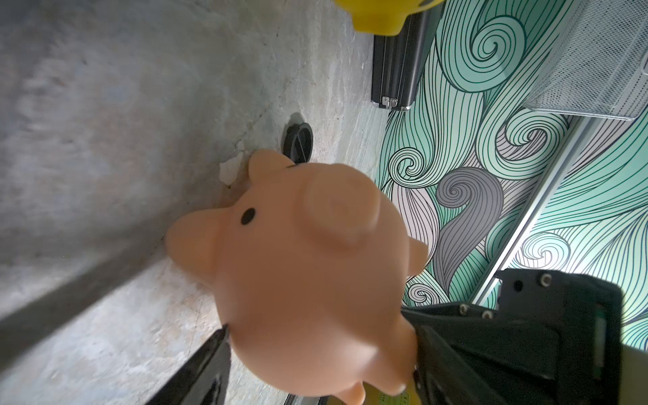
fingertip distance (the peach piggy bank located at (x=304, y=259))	0.04 m
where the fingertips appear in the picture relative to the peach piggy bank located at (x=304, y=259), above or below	below
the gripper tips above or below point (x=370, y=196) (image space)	below
